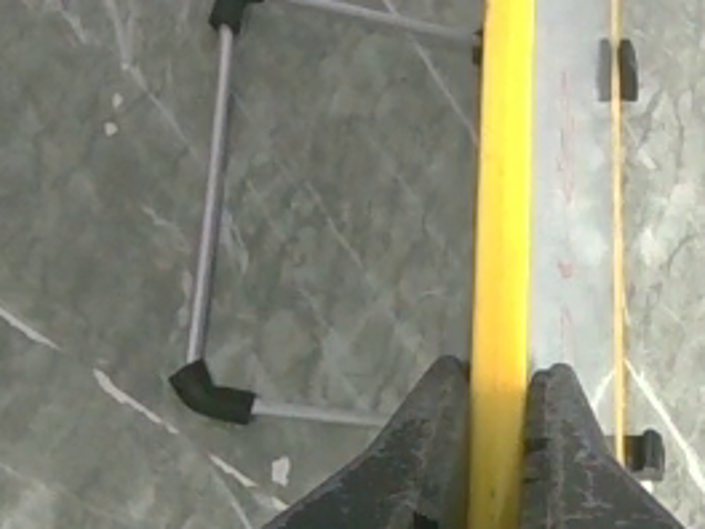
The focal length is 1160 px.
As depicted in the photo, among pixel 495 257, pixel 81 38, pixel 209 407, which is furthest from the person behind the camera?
pixel 81 38

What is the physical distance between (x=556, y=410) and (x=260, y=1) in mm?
330

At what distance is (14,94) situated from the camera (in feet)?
1.237

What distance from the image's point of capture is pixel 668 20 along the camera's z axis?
1.688ft

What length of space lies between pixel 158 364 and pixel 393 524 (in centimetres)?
28.1

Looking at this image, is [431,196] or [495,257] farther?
[431,196]

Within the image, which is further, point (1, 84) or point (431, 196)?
point (431, 196)

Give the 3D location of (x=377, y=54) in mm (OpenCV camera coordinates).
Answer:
(11, -79, 439)

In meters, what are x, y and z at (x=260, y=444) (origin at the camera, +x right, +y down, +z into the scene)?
(-0.027, 0.056, 0.369)

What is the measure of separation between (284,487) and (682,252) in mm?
202

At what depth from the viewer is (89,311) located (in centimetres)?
36.3

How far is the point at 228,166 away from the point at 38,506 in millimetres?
125

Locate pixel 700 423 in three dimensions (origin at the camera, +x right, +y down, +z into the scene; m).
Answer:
(0.138, 0.063, 0.441)

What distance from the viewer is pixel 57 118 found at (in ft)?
1.248

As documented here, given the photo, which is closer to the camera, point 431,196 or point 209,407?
point 209,407

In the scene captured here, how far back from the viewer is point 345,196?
413 mm

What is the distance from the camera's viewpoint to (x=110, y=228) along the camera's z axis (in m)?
0.375

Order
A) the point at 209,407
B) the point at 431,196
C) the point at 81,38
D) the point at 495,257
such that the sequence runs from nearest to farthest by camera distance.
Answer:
the point at 495,257 < the point at 209,407 < the point at 81,38 < the point at 431,196

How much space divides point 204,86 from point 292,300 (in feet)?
0.262

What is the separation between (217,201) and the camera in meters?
0.391

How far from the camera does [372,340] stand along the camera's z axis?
398 mm

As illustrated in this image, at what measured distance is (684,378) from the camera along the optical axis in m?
0.446

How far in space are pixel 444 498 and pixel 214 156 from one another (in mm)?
309
